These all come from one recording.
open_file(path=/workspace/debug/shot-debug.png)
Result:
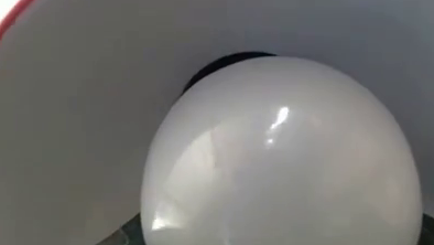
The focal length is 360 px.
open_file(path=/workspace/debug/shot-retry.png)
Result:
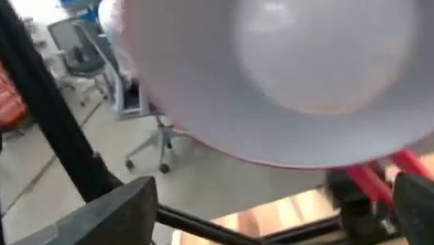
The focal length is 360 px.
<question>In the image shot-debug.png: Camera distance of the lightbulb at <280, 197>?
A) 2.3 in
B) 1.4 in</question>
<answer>A</answer>
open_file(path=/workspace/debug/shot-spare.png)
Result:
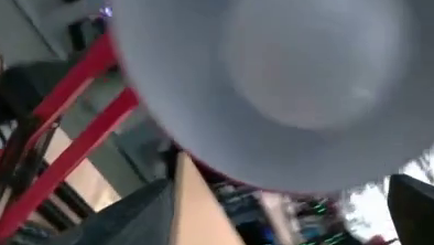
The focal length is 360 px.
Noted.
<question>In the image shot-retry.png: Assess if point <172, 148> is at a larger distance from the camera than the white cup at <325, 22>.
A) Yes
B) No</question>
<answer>A</answer>
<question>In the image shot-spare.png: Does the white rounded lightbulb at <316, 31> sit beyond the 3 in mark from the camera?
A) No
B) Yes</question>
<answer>B</answer>
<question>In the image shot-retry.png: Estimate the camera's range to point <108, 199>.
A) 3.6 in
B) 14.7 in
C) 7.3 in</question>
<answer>A</answer>
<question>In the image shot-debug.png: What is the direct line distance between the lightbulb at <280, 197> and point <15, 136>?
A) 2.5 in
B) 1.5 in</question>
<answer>A</answer>
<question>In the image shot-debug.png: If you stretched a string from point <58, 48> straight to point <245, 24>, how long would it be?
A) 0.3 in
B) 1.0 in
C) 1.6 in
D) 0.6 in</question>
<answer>C</answer>
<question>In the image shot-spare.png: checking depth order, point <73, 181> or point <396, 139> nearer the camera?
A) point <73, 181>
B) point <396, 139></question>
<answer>B</answer>
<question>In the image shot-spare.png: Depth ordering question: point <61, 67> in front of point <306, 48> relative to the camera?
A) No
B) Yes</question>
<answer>A</answer>
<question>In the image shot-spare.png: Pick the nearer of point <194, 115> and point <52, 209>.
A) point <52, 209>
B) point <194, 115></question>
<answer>B</answer>
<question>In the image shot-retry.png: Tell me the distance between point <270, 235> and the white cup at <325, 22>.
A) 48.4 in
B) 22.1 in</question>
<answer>B</answer>
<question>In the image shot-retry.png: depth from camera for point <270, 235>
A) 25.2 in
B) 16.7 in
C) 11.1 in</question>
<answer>A</answer>
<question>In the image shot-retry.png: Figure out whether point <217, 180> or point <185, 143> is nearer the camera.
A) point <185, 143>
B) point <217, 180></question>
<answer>B</answer>
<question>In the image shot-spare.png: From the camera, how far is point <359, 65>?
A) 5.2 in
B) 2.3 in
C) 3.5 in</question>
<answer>A</answer>
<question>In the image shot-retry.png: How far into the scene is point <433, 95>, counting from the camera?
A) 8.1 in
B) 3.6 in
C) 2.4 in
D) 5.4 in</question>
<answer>D</answer>
